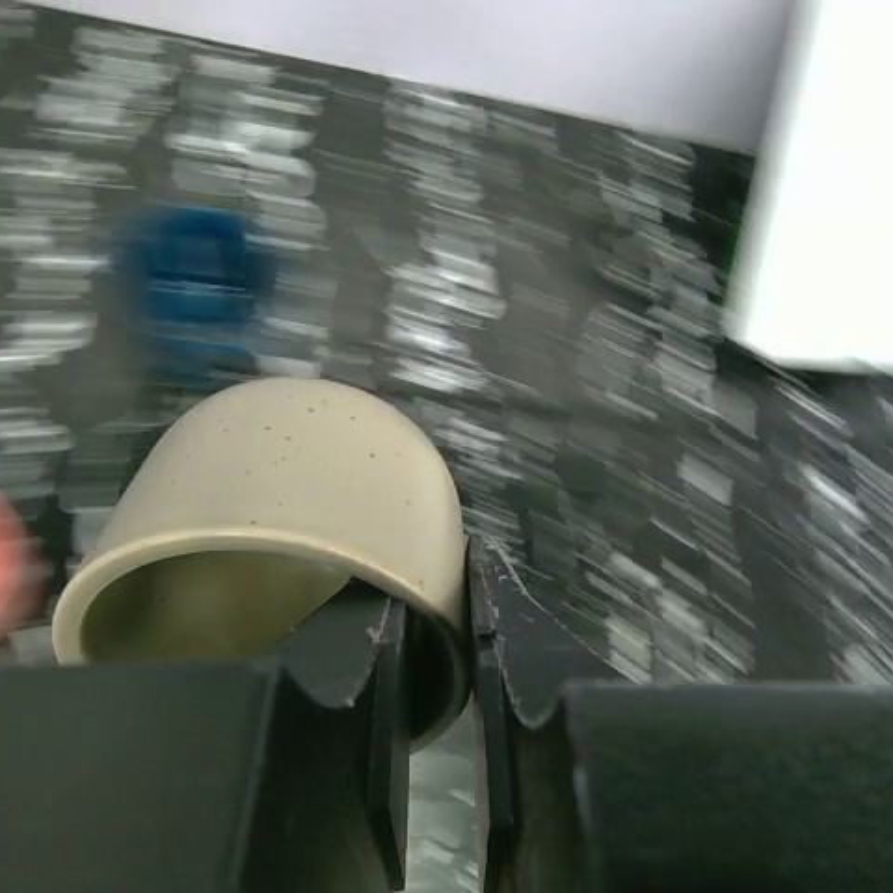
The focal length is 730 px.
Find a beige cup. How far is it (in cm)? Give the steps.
Pixel: (291, 488)
Endpoints: (119, 503), (461, 584)
Span in the image = sqrt((461 - 119)**2 + (584 - 503)**2) = 351 px
True span ~ 5.3 cm
Depth = focal length * true span / span in the image = 730 * 5.3 / 351 = 11.0 cm
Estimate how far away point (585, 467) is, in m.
0.536
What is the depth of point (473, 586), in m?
0.111
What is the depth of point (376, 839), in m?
0.088
